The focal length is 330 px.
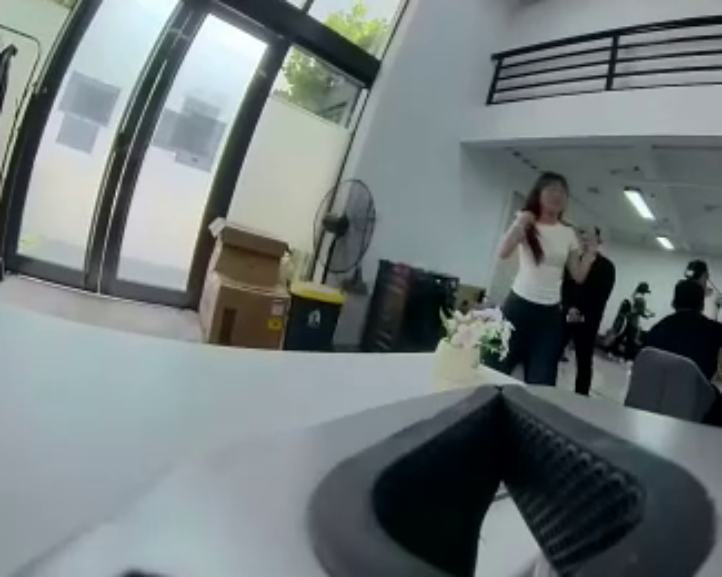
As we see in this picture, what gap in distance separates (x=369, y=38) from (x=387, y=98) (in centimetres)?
76.8

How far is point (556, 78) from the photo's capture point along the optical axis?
8.875 ft

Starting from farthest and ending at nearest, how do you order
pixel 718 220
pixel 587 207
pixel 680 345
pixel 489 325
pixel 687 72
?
pixel 587 207
pixel 718 220
pixel 687 72
pixel 680 345
pixel 489 325

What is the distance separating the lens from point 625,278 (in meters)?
5.437

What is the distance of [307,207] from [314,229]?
21.7cm

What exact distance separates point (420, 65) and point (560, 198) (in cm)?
248.0

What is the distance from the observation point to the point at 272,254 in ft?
8.850

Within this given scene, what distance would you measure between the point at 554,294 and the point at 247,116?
108.82 inches

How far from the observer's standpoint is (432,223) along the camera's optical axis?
3.648 meters

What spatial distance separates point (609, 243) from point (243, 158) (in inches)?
265.51

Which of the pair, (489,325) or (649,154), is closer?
(489,325)

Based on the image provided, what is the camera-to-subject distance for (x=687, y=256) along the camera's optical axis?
14.526 ft

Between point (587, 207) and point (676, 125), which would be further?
point (587, 207)

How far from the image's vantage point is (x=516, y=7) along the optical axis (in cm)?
329.2

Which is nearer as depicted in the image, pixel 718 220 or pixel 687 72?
pixel 687 72

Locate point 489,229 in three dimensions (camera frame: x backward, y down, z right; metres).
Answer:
(-4.171, -0.761, 1.661)

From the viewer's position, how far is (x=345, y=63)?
2936mm

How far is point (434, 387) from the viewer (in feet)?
2.326

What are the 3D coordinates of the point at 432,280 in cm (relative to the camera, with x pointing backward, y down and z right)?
(-290.8, -5.9, 60.0)

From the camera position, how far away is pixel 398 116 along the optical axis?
10.214 ft

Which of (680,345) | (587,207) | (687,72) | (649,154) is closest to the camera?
(680,345)

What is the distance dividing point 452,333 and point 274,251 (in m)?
2.114

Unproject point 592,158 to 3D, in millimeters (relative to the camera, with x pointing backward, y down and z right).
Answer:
(-3101, -1519, 2646)
